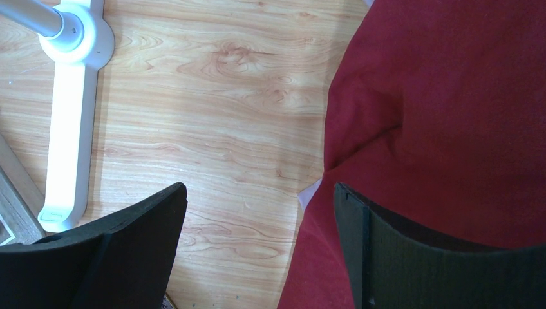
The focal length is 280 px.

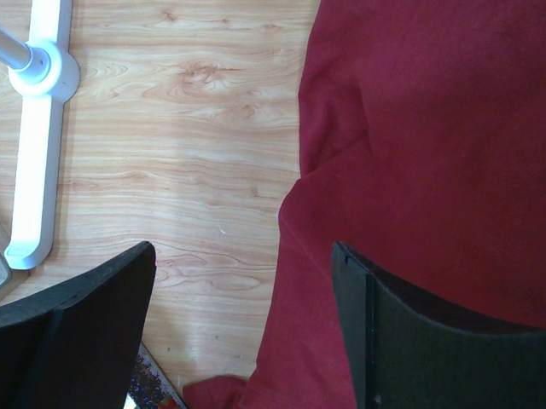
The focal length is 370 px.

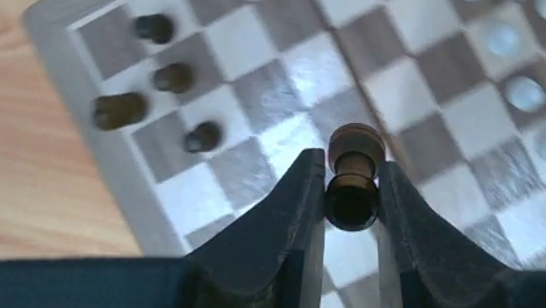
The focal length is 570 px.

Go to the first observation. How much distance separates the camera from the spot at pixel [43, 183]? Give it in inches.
Around 11.3 inches
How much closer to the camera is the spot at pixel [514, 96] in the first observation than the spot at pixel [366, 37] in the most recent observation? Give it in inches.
6.2 inches
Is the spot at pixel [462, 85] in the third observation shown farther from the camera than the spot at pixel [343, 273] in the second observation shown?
Yes
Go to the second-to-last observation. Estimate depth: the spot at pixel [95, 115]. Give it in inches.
Around 13.8 inches
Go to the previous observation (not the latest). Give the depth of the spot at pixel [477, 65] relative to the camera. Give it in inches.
Around 6.2 inches
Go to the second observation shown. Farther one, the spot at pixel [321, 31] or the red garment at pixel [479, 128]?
The spot at pixel [321, 31]
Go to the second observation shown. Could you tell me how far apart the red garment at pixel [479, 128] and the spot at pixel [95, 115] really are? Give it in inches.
Around 12.9 inches
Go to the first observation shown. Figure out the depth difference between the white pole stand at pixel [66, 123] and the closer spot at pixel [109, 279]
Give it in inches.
Around 7.3 inches
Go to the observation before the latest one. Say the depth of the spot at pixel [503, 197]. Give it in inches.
Around 6.1 inches
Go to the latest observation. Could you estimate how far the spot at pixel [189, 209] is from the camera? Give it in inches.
Around 12.4 inches
